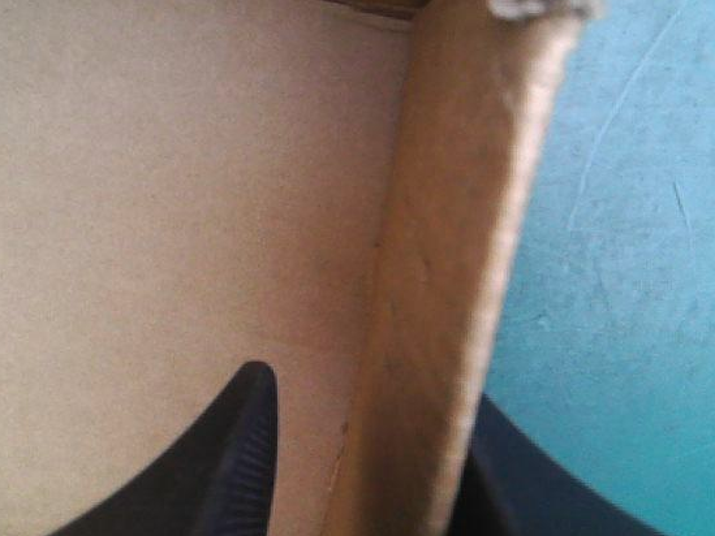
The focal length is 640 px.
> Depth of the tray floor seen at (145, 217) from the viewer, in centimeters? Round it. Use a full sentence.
The distance between the lens and the tray floor seen at (145, 217) is 17 cm.
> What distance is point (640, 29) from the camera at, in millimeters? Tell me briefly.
The z-distance from the camera to point (640, 29) is 161 mm.
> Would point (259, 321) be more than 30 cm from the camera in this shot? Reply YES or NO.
NO
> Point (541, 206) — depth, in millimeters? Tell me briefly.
Point (541, 206) appears at a camera distance of 172 mm.
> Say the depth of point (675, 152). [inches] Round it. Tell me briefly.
Point (675, 152) appears at a camera distance of 7 in.
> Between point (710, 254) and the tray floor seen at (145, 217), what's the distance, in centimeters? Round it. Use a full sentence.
A straight line from point (710, 254) to the tray floor seen at (145, 217) would be 15 cm long.
